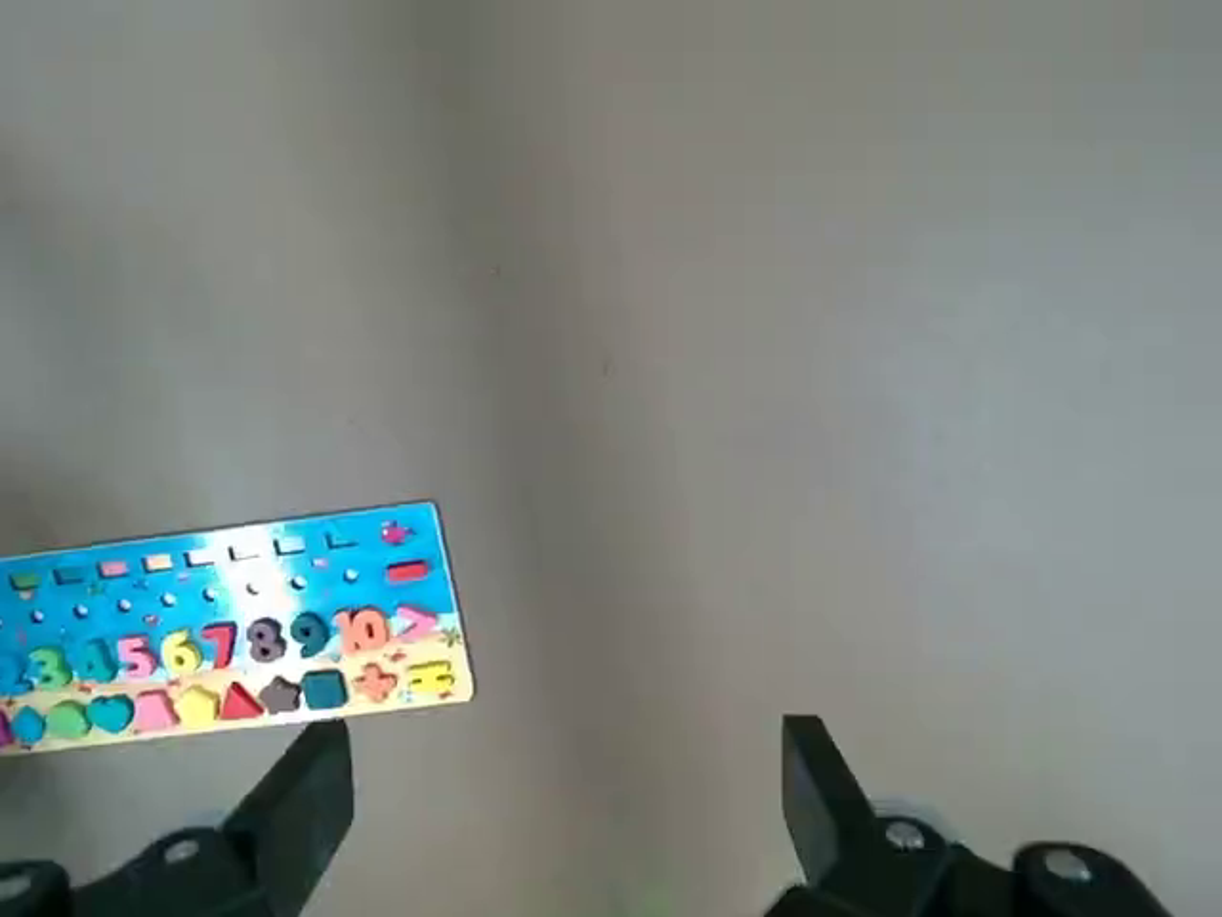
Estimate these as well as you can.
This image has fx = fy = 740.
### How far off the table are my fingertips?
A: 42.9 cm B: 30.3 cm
A

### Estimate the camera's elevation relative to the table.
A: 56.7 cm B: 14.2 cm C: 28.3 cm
A

